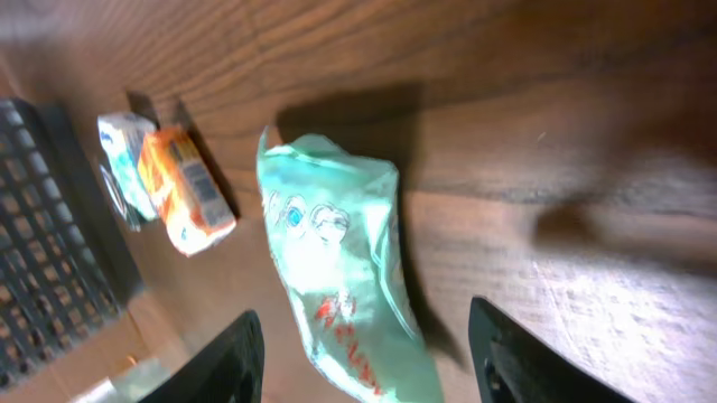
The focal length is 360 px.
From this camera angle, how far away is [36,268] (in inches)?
18.82

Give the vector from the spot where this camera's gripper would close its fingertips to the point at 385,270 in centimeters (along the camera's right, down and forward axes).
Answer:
(1.1, -1.0, 3.2)

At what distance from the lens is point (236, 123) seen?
18.9cm

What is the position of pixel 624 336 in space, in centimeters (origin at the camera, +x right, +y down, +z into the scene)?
(7.1, 3.6, 9.5)

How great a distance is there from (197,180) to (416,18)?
169mm

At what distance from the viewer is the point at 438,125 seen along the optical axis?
0.356 ft

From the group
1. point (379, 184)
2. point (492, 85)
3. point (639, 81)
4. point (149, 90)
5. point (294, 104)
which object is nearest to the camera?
point (639, 81)

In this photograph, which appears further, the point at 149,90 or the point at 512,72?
the point at 149,90

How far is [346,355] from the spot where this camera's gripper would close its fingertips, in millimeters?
43

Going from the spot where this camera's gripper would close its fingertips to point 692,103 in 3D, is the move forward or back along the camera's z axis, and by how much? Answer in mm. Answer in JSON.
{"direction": "back", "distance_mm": 26}

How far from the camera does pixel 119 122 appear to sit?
0.260 m

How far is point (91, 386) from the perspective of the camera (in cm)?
88.8

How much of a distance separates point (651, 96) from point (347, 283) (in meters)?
0.096

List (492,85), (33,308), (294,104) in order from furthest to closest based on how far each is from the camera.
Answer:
(33,308) > (294,104) > (492,85)

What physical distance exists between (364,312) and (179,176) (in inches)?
5.86

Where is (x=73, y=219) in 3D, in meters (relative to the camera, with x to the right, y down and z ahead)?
(-0.394, 0.028, 0.504)

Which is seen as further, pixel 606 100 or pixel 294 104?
pixel 294 104

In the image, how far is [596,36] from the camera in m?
0.075

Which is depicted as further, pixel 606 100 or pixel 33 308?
pixel 33 308

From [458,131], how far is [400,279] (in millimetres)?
58

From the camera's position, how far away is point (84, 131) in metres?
0.445

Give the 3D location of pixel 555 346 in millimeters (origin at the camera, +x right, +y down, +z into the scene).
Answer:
(61, 45, 110)

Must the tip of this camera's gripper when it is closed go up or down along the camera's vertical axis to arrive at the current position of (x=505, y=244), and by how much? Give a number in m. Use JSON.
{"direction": "up", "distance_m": 0.021}

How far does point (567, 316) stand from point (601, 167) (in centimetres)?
4.6

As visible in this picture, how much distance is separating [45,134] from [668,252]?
0.628 metres

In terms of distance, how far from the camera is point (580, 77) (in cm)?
8.0

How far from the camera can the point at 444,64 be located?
0.100 meters
